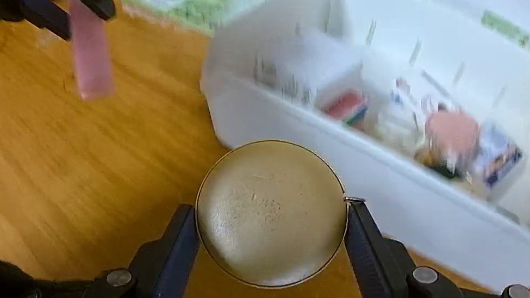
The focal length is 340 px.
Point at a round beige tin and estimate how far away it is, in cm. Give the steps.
Pixel: (271, 213)
Opposite edges: (212, 168), (331, 259)
Apparent span = sqrt((331 - 212)**2 + (259 - 168)**2) = 150 px
Real span ~ 5.3 cm
Distance = focal length * real span / apparent span = 340 * 5.3 / 150 = 12.0 cm
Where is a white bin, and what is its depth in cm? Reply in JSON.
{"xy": [431, 224], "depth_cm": 18.7}
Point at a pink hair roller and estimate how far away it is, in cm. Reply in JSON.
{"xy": [92, 56], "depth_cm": 17.5}
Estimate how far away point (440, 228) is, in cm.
18.5
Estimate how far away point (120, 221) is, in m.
0.220
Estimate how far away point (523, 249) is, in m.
0.150
